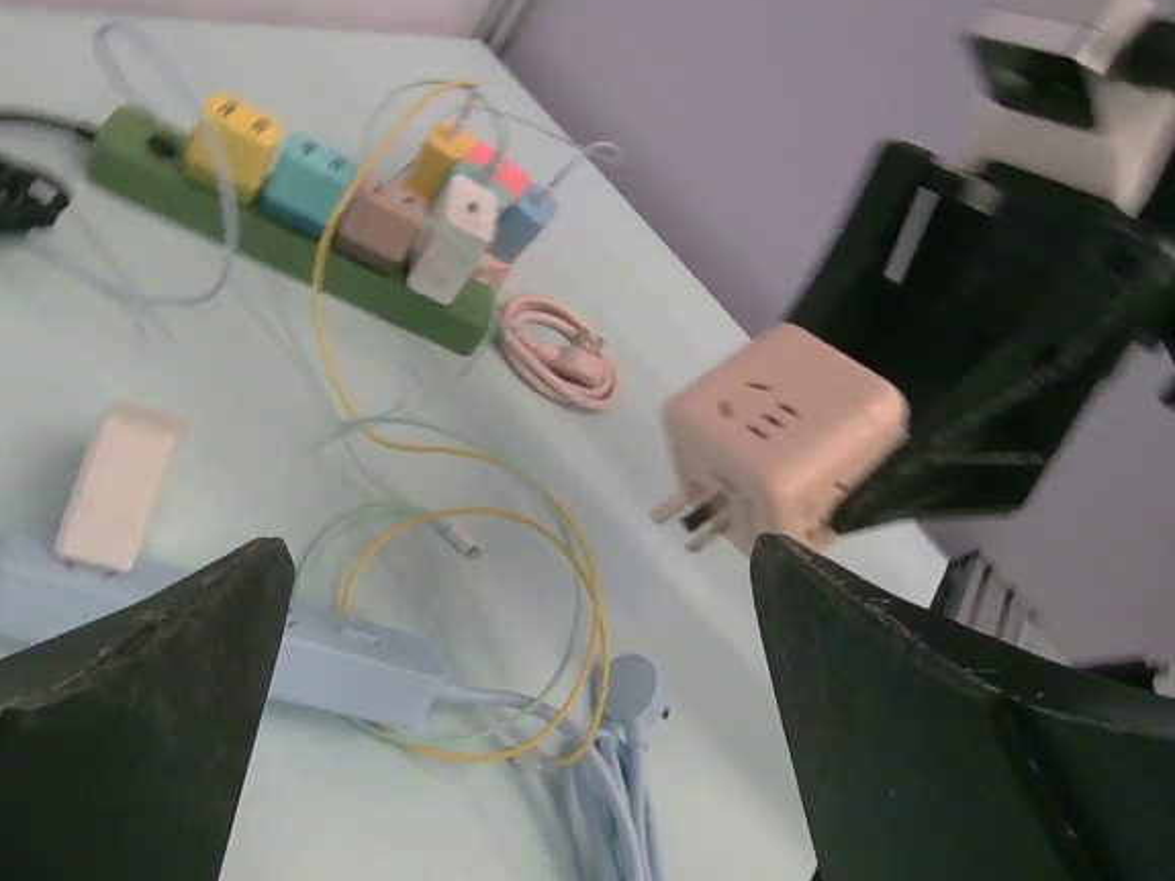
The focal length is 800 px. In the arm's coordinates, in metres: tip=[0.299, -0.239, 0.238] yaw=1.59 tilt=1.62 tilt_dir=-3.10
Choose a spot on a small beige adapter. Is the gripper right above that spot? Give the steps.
Small beige adapter: pixel (117, 489)
Where the gripper would land: (249, 858)
Error right in the image ≈ -0.085 m
Error up in the image ≈ 0.107 m
Image right, in the arm's axes = (cos(yaw), sin(yaw)) = (cos(1.59), sin(1.59)) = (-0.019, 1.000)
Image up, in the arm's axes = (-sin(yaw), cos(yaw)) = (-1.000, -0.019)
Move = error right × image right + error up × image up = -0.085 × (-0.019, 1.000) + 0.107 × (-1.000, -0.019) = (-0.105, -0.087) m
Target = tip + move = (0.299, -0.239) + (-0.105, -0.087) = (0.194, -0.326) m
Length of the move = √((-0.105)² + (-0.087)²) = 0.136 m
Lined up (within 0.02 m)? 0.136 ≥ 0.02, so no
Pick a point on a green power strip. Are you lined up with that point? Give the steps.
Green power strip: pixel (276, 234)
Where the gripper would land: (249, 858)
Error right in the image ≈ -0.063 m (measured in the arm's xy plane; from this camera angle, the point appears right of the landing spot)
Error up in the image ≈ 0.325 m
Image right, in the arm's axes = (cos(yaw), sin(yaw)) = (cos(1.59), sin(1.59)) = (-0.019, 1.000)
Image up, in the arm's axes = (-sin(yaw), cos(yaw)) = (-1.000, -0.019)
Move = error right × image right + error up × image up = -0.063 × (-0.019, 1.000) + 0.325 × (-1.000, -0.019) = (-0.324, -0.069) m
Target = tip + move = (0.299, -0.239) + (-0.324, -0.069) = (-0.025, -0.308) m
Length of the move = √((-0.324)² + (-0.069)²) = 0.331 m
Lined up (within 0.02 m)? 0.331 ≥ 0.02, so no
